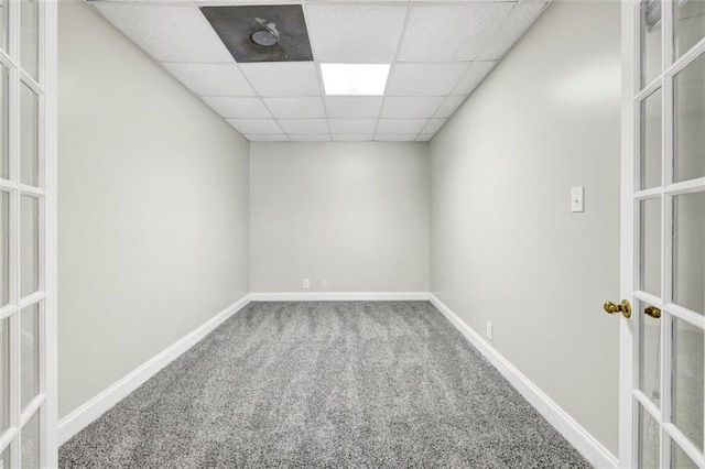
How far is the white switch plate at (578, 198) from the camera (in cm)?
160.4
